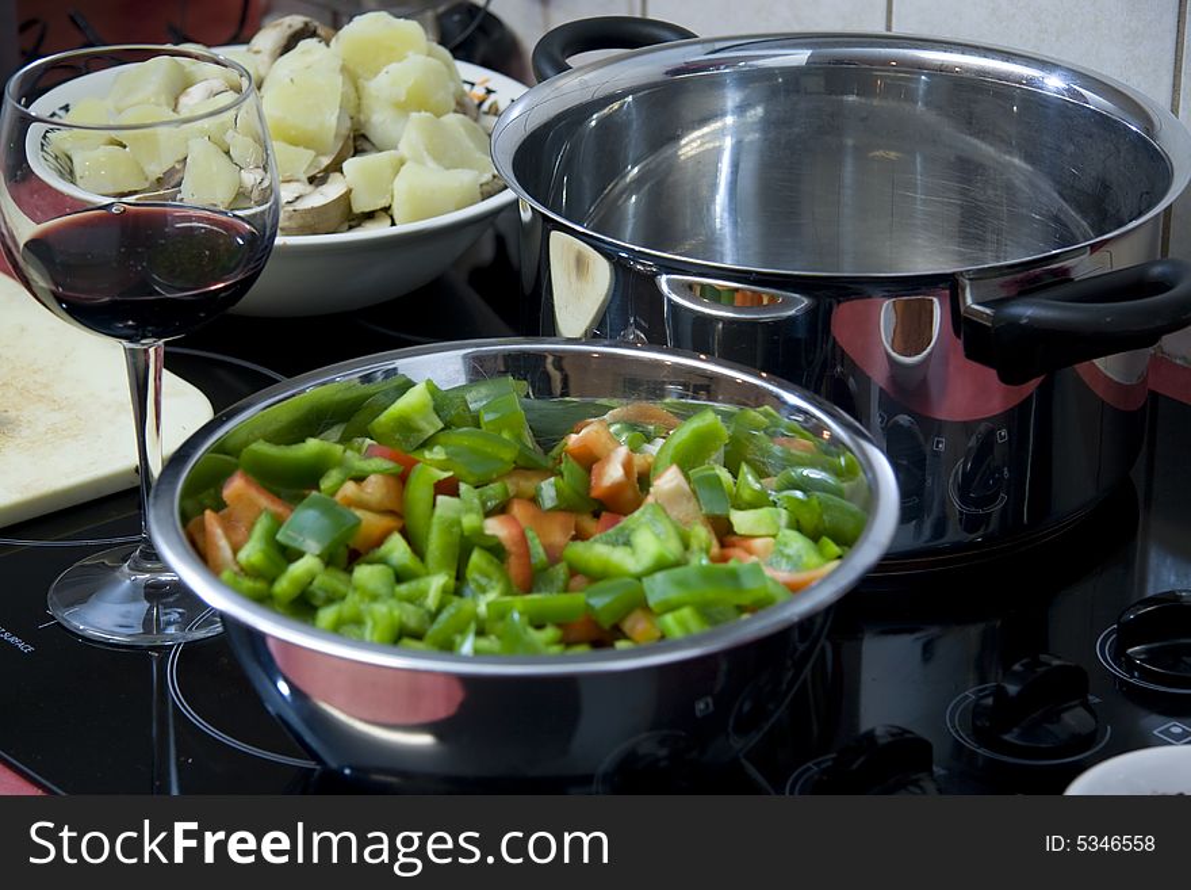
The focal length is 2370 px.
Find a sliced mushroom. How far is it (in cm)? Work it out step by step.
Location: (284, 38)
Opposite edges: (252, 53), (321, 22)
Apparent size = sqrt((321 - 252)**2 + (53 - 22)**2) = 76 px
True size ~ 3.8 cm
Distance from the camera = focal length * true size / apparent size = 2370 * 3.8 / 76 = 118.5 cm
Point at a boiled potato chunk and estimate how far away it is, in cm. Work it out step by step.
Location: (305, 96)
Opposite edges: (305, 146), (306, 39)
Apparent size = sqrt((306 - 305)**2 + (146 - 39)**2) = 107 px
True size ~ 4.9 cm
Distance from the camera = focal length * true size / apparent size = 2370 * 4.9 / 107 = 108.5 cm
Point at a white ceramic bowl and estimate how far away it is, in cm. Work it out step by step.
Location: (339, 253)
Opposite edges: (42, 176), (468, 245)
Apparent size = sqrt((468 - 42)**2 + (245 - 176)**2) = 432 px
True size ~ 19.8 cm
Distance from the camera = focal length * true size / apparent size = 2370 * 19.8 / 432 = 108.6 cm
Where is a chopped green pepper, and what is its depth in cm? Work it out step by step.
Location: (708, 585)
Opposite edges: (646, 589), (768, 583)
Apparent size = sqrt((768 - 646)**2 + (589 - 583)**2) = 122 px
True size ~ 3.9 cm
Distance from the camera = focal length * true size / apparent size = 2370 * 3.9 / 122 = 75.8 cm
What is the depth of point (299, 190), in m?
1.078
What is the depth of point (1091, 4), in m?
1.034
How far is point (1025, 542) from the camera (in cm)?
93.0
